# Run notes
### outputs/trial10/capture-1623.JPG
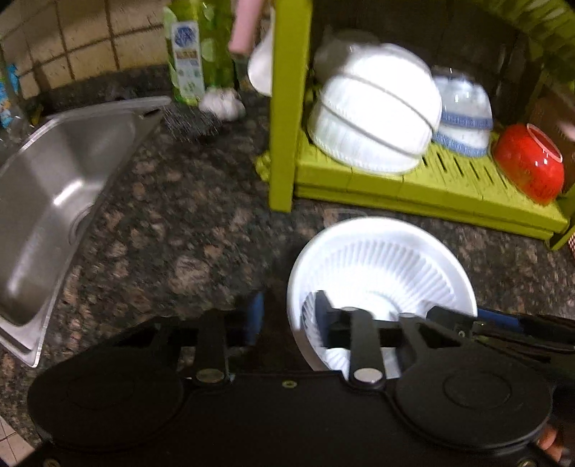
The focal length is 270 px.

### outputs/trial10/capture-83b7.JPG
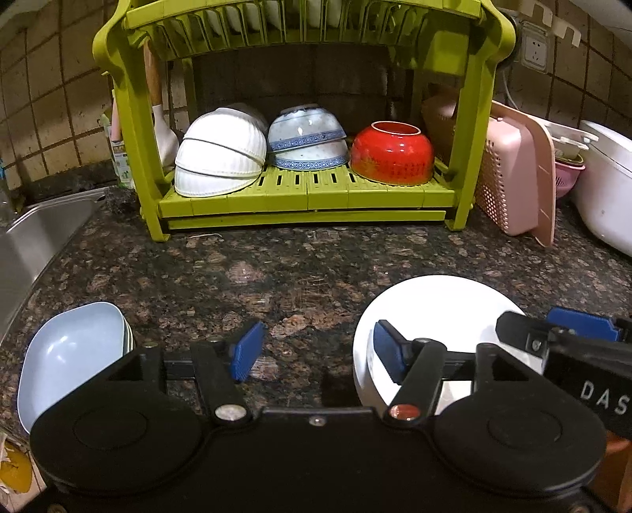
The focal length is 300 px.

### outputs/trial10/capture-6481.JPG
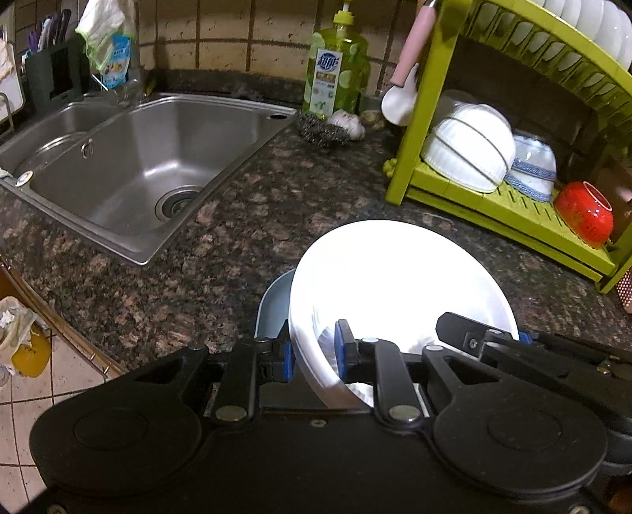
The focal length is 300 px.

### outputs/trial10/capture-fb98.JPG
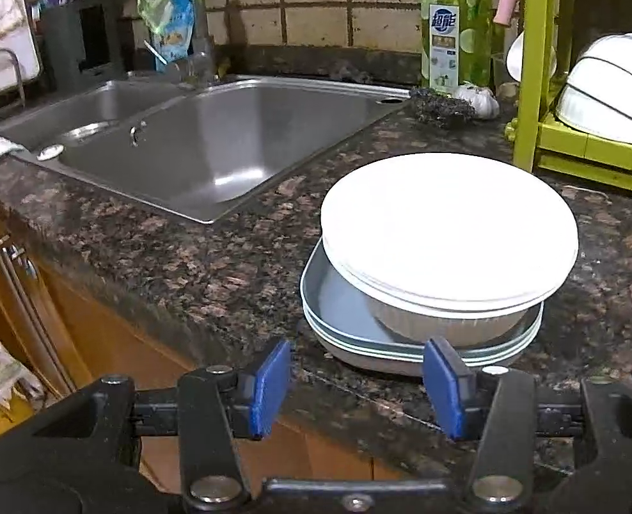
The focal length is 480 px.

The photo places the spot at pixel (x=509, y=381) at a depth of 94 mm.
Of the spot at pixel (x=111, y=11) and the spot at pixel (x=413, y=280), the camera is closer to the spot at pixel (x=413, y=280).
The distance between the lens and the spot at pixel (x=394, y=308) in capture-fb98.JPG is 193 mm.
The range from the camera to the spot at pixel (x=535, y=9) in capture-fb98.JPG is 330 mm.
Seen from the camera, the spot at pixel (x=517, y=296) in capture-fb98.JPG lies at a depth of 180 mm.
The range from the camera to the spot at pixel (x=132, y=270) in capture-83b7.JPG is 309 mm.
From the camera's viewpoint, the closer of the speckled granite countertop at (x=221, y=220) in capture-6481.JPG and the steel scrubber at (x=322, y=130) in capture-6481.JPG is the speckled granite countertop.
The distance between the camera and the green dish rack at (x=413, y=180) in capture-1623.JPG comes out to 219 mm.
